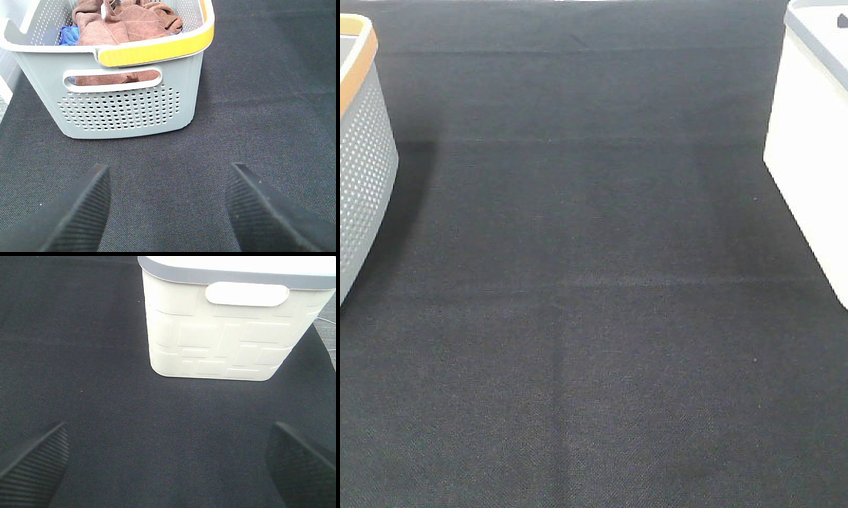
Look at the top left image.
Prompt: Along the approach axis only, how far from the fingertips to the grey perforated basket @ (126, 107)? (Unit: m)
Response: About 0.249 m

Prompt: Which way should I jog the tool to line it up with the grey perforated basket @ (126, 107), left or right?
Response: Left

